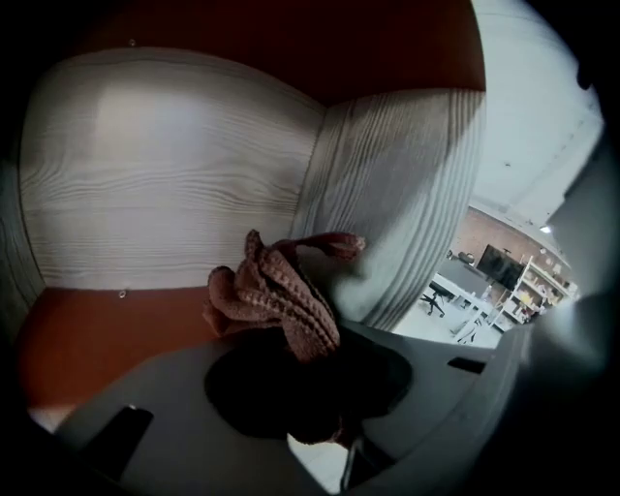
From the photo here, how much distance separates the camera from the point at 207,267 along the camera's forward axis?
12.6 cm

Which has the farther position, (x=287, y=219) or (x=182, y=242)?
(x=287, y=219)

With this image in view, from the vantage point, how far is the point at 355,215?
0.092 m

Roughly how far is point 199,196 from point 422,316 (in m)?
2.987

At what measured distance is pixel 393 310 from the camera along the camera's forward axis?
0.075 m

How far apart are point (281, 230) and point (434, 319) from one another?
10.066 ft

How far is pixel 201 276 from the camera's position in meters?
0.125

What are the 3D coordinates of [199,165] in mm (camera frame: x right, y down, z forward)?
(-85, -64, 87)

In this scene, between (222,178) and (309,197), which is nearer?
(222,178)

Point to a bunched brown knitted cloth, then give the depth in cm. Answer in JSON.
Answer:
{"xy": [275, 292], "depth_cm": 6.2}

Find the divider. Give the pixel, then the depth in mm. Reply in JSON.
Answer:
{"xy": [398, 213], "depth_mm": 68}

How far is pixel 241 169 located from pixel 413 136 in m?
0.124

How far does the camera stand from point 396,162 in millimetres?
68

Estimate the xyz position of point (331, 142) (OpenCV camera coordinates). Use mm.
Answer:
(18, -90, 108)

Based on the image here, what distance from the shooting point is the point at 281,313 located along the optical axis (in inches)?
2.41

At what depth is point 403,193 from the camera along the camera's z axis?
0.218ft

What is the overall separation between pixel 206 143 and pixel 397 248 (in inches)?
5.84

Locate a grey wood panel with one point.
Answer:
(165, 174)

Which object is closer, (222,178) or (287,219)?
(222,178)

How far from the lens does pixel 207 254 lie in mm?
122
